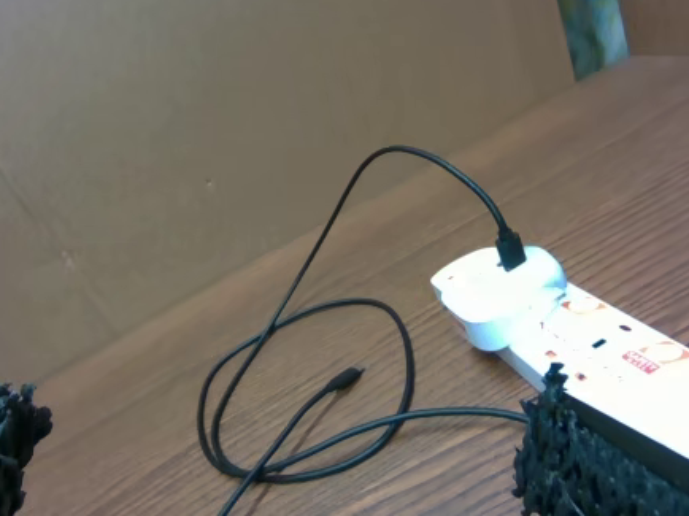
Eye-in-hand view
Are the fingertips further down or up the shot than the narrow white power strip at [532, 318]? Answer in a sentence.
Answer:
The fingertips are further down in the shot.
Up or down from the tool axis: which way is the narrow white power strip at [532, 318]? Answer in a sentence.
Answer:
In the gripper frame, pointing straight at the narrow white power strip at [532, 318] requires the gripper to move down.
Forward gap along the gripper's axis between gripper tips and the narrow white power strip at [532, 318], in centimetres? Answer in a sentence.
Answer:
The fingertips would come level with the narrow white power strip at [532, 318] after a forward move of 18.1 centimetres.
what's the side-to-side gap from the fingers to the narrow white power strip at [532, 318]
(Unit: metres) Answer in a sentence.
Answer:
To be in line with the narrow white power strip at [532, 318], the fingertips should slide 0.145 metres to the right.
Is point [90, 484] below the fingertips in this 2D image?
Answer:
Yes.
